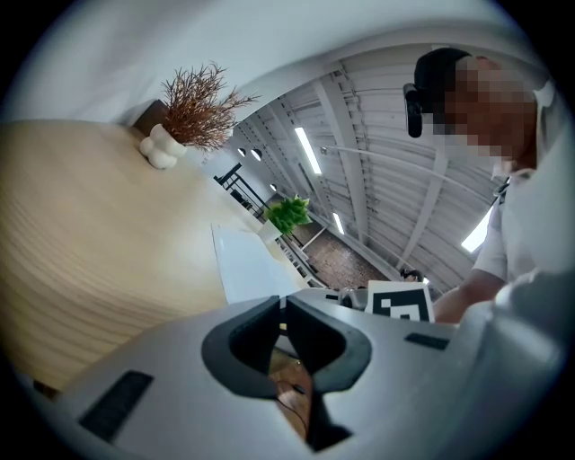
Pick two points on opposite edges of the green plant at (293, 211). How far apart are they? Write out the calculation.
Actual span ≈ 19.5 cm
Endpoints: (273, 224), (308, 202)
Apparent span = √((308 − 273)² + (224 − 202)²) = 41 px
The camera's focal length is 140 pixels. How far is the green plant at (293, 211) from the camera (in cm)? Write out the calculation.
Depth = focal length × actual span ÷ apparent span = 140 × 19.5 ÷ 41 = 66.6 cm
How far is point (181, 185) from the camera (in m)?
0.31
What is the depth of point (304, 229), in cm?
498.3
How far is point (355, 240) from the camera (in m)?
4.44
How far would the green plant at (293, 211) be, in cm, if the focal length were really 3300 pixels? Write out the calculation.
Depth = focal length × actual span ÷ apparent span = 3300 × 19.5 ÷ 41 = 1569.5 cm
